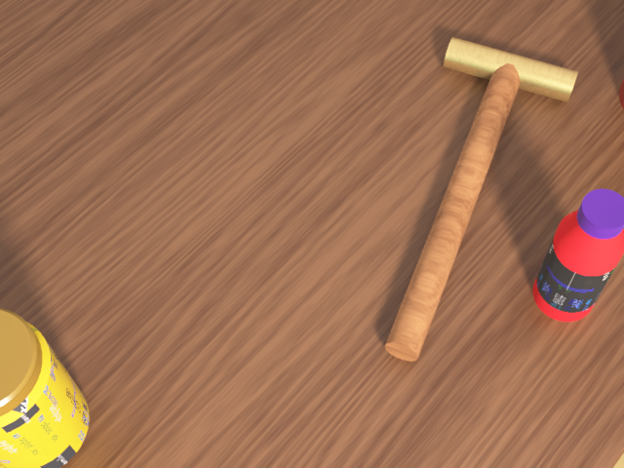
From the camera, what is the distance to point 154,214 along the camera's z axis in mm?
692

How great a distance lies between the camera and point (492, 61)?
2.418 feet

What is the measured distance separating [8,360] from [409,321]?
0.268m

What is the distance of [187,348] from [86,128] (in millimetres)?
229

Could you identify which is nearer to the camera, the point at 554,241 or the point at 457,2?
the point at 554,241

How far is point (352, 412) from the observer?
1.981ft

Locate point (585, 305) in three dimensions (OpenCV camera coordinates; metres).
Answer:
(0.194, 0.051, 0.616)

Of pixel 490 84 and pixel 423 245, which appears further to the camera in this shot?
pixel 490 84

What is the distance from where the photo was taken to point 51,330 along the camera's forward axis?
2.105ft

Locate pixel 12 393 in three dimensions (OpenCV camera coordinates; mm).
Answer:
(-169, 90, 488)

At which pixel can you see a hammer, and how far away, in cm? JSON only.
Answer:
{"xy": [468, 177], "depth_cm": 67.4}

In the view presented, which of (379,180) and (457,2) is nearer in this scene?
(379,180)

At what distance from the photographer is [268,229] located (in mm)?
683

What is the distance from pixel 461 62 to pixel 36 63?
0.378 metres

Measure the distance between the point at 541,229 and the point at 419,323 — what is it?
0.140m

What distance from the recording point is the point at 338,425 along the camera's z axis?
599mm

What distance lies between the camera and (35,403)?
0.506 metres

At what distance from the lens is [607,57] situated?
0.769m
